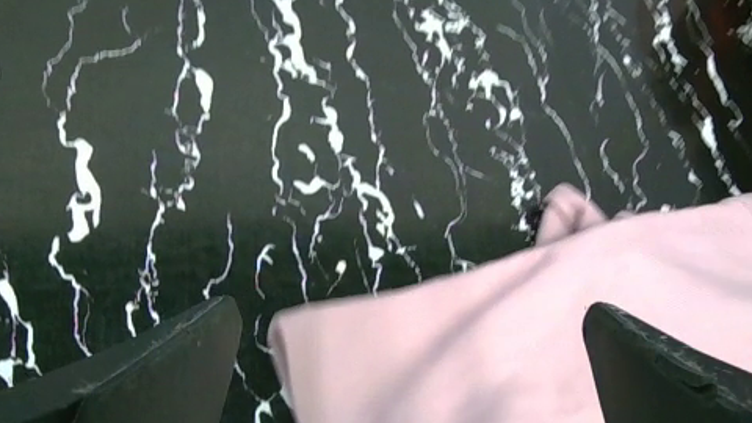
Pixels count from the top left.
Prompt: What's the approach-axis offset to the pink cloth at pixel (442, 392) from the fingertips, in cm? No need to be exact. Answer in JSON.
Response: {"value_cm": 5}

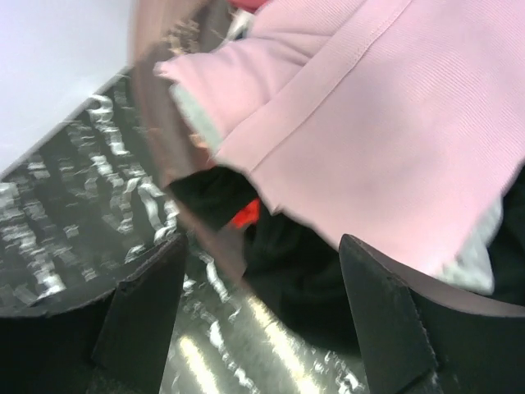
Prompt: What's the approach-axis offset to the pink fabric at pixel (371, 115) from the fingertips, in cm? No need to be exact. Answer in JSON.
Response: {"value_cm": 8}

